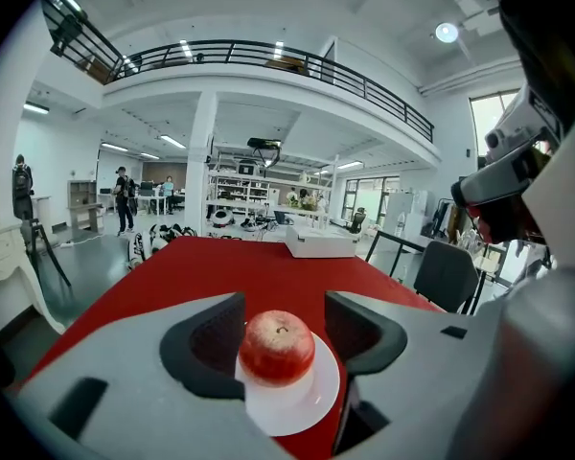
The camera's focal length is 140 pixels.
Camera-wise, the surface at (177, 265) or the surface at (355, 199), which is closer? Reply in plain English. Between the surface at (177, 265) and the surface at (355, 199), the one that comes first in depth is the surface at (177, 265).
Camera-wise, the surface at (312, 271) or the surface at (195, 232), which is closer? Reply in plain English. Between the surface at (312, 271) and the surface at (195, 232), the one that comes first in depth is the surface at (312, 271).
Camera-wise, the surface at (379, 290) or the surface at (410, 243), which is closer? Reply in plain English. Between the surface at (379, 290) and the surface at (410, 243), the one that comes first in depth is the surface at (379, 290).
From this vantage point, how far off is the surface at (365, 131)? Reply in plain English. Relative to the camera, the surface at (365, 131) sits at a depth of 216.7 centimetres.
